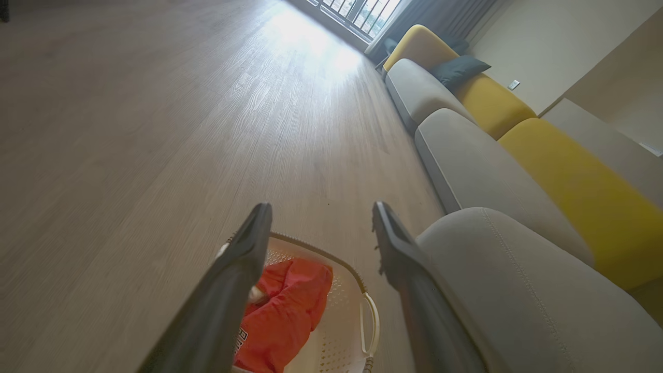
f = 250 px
(1) How much farther into the scene does the point at [336, 129] lie than the point at [216, 67]? Give it in metres.
Solution: 0.21 m
(2) Camera-wise, the point at [404, 80] or the point at [544, 212], which is closer?
Solution: the point at [544, 212]
(3) Give me the depth of the point at [487, 326]. Give it in metres.
Solution: 0.52 m
(4) the point at [393, 103] vs the point at [363, 28], which is further away
Solution: the point at [363, 28]
(5) Taking depth into account, what's the distance between the point at [404, 80] and the point at [363, 28]? Give it in metres.
Solution: 1.88 m
